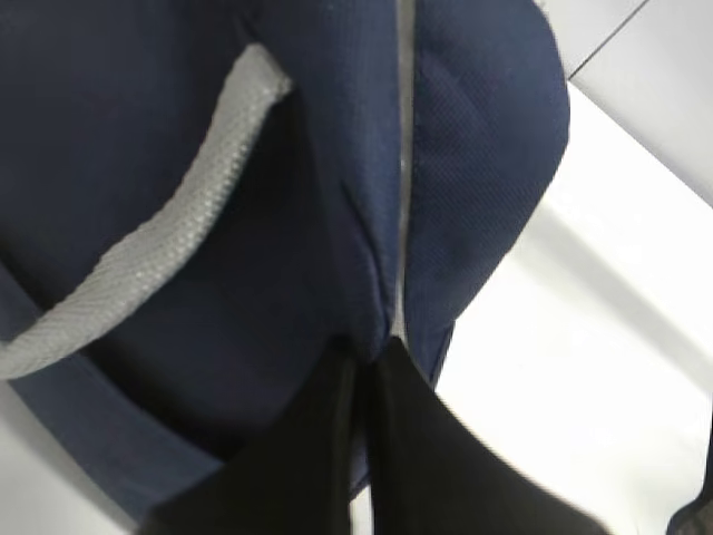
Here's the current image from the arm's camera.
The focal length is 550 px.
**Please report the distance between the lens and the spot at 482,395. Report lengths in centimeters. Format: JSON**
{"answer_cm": 31.9}

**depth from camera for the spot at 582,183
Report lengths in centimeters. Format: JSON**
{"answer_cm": 49.0}

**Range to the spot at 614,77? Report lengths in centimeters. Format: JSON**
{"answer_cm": 62.3}

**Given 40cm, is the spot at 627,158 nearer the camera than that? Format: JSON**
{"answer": false}

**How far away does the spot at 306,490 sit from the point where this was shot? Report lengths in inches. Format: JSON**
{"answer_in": 2.5}

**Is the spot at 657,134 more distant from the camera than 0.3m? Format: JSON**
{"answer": true}

